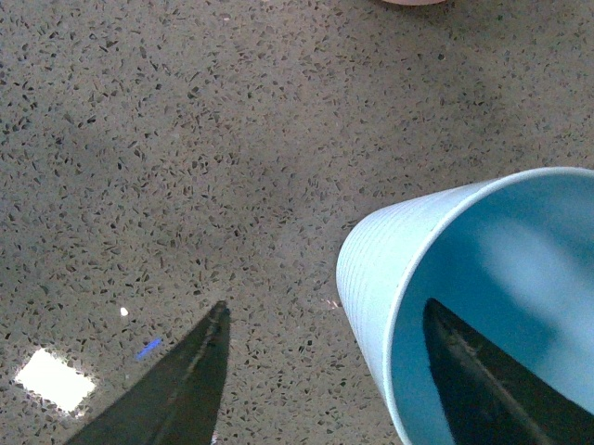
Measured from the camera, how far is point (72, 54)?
13.6 cm

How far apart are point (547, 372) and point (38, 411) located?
172 millimetres

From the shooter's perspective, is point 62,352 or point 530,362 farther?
point 62,352

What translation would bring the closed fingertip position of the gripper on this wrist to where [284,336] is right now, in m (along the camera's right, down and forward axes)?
(-0.013, 0.023, 0.053)

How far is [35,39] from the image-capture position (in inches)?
5.25

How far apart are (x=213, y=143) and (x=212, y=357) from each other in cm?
9.1

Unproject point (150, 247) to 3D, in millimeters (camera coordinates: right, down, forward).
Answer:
(-56, 8, 142)

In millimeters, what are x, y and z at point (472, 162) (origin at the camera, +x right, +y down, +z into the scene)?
(82, -30, 172)

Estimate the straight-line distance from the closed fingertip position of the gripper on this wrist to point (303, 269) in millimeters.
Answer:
55

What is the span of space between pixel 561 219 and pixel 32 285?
173 millimetres

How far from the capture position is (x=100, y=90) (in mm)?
138

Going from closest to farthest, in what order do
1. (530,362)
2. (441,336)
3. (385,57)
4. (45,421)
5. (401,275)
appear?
(401,275)
(441,336)
(530,362)
(45,421)
(385,57)

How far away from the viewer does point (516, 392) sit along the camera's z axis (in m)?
0.066

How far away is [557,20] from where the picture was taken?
18.3 centimetres

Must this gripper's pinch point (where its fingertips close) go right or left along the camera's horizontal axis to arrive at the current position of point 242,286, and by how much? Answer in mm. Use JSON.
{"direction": "left", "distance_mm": 30}

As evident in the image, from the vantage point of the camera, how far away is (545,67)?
18.1cm

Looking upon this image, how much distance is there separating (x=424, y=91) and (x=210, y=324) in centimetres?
14.0

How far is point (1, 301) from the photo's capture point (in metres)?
0.131

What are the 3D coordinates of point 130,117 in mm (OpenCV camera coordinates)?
(-64, -42, 140)

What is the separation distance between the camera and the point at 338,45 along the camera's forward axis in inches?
6.22

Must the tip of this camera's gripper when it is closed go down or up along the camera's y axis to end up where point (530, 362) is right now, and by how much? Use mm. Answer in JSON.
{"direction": "down", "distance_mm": 19}

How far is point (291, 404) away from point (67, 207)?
0.118 metres

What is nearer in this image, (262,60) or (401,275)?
(401,275)

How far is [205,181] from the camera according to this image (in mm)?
146

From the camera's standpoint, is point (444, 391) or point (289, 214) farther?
point (289, 214)

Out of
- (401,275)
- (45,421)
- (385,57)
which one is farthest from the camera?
(385,57)

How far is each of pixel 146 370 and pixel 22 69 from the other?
12.0 centimetres
